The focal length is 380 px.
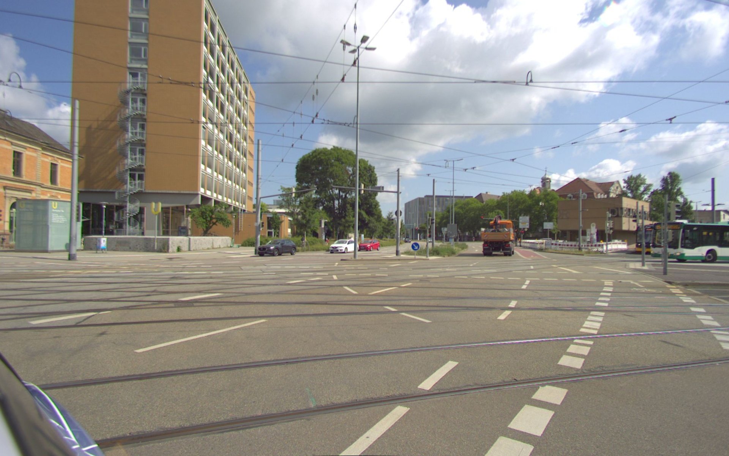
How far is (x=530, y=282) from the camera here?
1474cm

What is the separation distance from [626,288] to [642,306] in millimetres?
4215

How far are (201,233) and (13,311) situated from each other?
54.2 meters

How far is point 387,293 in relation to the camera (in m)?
11.6

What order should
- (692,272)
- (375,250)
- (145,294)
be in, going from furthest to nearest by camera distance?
1. (375,250)
2. (692,272)
3. (145,294)

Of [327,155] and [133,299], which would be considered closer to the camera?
[133,299]

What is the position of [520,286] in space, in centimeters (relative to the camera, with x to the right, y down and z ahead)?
(579, 208, 1354)

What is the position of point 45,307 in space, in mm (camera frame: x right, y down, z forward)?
(-7189, 1814, 8702)

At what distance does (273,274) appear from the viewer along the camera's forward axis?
17.1 metres

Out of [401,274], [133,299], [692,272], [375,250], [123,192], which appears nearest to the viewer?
[133,299]

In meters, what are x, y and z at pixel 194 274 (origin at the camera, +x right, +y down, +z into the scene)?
(-7.31, 2.06, 16.90)

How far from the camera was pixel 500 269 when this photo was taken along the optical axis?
20.9m

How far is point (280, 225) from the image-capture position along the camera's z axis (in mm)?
56153

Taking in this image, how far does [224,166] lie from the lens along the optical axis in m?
71.4

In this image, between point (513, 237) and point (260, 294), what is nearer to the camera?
point (260, 294)

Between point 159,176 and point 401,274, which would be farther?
point 159,176

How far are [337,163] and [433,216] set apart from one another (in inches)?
1661

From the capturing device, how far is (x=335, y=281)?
1455 cm

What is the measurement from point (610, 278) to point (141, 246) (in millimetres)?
35397

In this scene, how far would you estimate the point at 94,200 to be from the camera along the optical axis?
55.1m

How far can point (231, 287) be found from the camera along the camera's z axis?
41.0 feet

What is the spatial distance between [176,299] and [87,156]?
57723mm

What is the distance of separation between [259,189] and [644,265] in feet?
100
